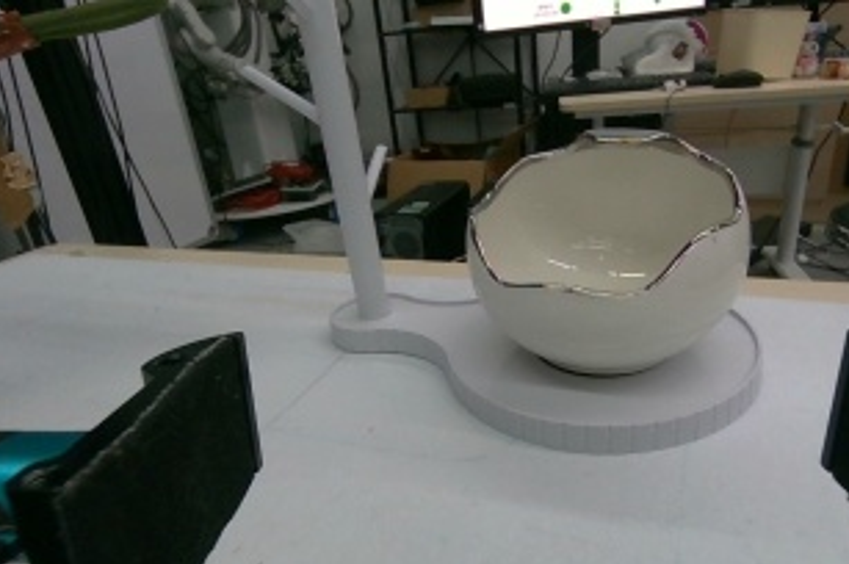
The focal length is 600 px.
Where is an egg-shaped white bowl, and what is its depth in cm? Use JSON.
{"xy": [607, 230], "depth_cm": 34.0}
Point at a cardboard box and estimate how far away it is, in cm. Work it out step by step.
Pixel: (474, 161)
Opposite edges: (388, 184), (521, 156)
Apparent span = √((521 − 388)² + (184 − 156)²) = 136 px
True span ≈ 62.0 cm
Depth = focal length × true span ÷ apparent span = 600 × 62.0 ÷ 136 = 273.5 cm
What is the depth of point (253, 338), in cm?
40.2
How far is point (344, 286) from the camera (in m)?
0.473
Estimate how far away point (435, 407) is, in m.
0.309
